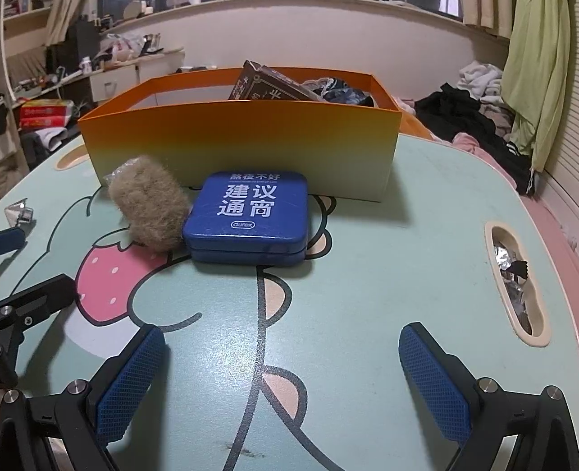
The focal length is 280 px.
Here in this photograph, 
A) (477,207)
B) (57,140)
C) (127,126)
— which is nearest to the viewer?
(127,126)

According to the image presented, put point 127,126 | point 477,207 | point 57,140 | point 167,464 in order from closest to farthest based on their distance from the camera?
point 167,464, point 127,126, point 477,207, point 57,140

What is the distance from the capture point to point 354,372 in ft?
0.341

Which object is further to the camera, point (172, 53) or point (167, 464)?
point (172, 53)

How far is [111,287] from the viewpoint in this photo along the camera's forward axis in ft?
0.432

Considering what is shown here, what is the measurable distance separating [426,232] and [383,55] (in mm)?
1370

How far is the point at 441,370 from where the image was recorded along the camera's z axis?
7.1 centimetres

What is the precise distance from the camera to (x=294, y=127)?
15.8cm

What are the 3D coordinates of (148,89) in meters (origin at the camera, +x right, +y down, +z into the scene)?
(-0.156, -0.166, 0.251)

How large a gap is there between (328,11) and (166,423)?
156.2cm

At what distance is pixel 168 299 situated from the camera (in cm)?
12.9

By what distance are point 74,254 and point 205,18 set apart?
1.646m

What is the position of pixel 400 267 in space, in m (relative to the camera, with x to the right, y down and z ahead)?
(0.063, 0.017, 0.148)

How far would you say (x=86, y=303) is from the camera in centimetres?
12.2

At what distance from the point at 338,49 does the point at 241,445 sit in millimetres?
1521

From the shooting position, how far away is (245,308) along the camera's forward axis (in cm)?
12.7

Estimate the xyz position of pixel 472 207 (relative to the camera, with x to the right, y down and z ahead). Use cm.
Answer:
(15.1, -2.5, 19.4)

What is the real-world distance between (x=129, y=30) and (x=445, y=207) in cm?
206.2

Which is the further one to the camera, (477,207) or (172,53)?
(172,53)

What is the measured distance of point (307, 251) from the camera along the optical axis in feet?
0.510

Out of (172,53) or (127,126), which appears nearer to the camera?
(127,126)

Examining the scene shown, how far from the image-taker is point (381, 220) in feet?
0.580

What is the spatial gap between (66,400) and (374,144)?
191 millimetres
